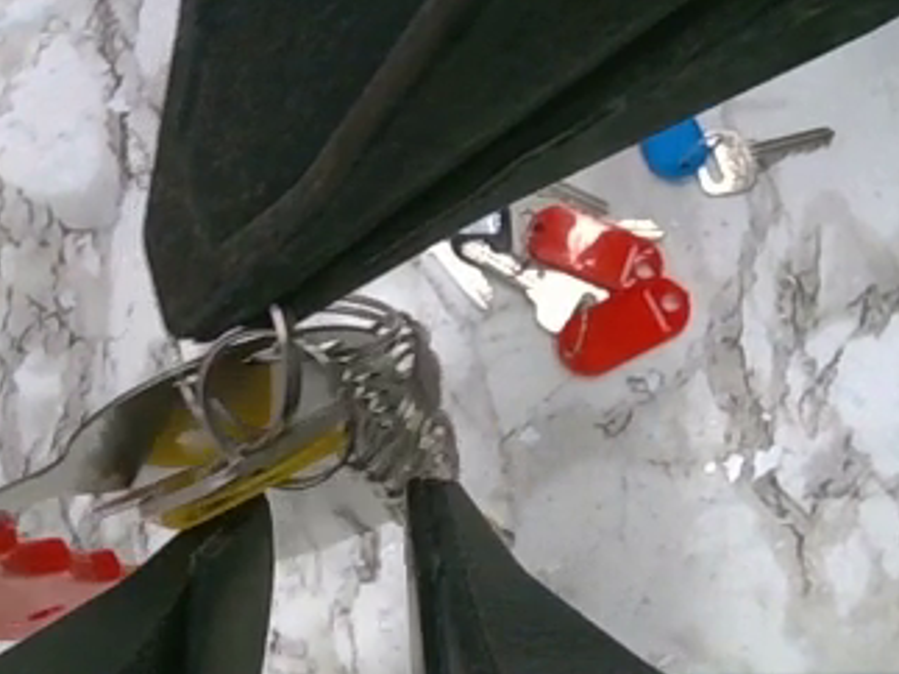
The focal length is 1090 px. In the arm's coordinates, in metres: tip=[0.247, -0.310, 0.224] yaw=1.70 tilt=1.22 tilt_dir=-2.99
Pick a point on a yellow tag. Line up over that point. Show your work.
Yellow tag: at (329, 444)
Spot straight below the gripper: (338, 504)
Error right in the picture ≈ 0.002 m
Error up in the picture ≈ 0.001 m
Picture right, in the arm's axes = (cos(yaw), sin(yaw)) = (cos(1.70), sin(1.70)) = (-0.129, 0.992)
Picture up, in the arm's axes = (-sin(yaw), cos(yaw)) = (-0.992, -0.129)
Move = error right × picture right + error up × picture up = 0.002 × (-0.129, 0.992) + 0.001 × (-0.992, -0.129) = (-0.001, 0.002) m
Target = tip + move = (0.247, -0.310) + (-0.001, 0.002) = (0.246, -0.308) m
Distance to move = √((-0.001)² + 0.002²) = 0.002 m
Lined up already (within 0.02 m)? 0.002 < 0.02, so yes
